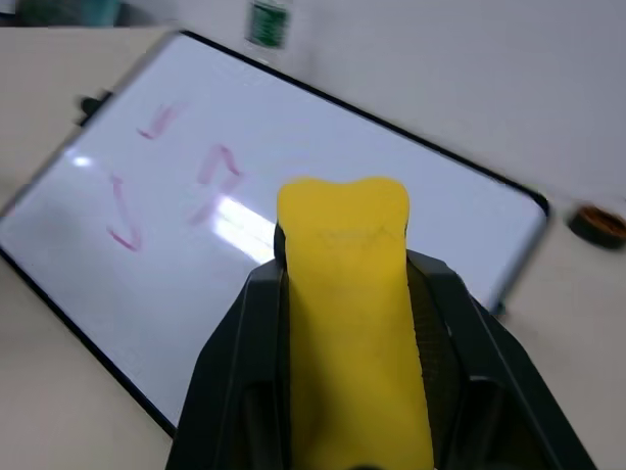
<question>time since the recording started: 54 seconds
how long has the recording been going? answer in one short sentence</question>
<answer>it's been going for 54 seconds.</answer>
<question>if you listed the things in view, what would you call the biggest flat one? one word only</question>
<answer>whiteboard</answer>
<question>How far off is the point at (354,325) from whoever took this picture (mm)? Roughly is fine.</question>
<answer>~85 mm</answer>
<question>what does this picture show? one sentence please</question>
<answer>a yellow and black gripper is in front of a whiteboard with a few pinkish-red marks on it, with a light-coloured surface around it.</answer>
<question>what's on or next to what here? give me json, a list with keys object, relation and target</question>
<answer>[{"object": "pinkish-red marks", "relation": "on", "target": "whiteboard"}, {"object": "round black thing with a brown top", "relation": "next to", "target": "whiteboard"}]</answer>
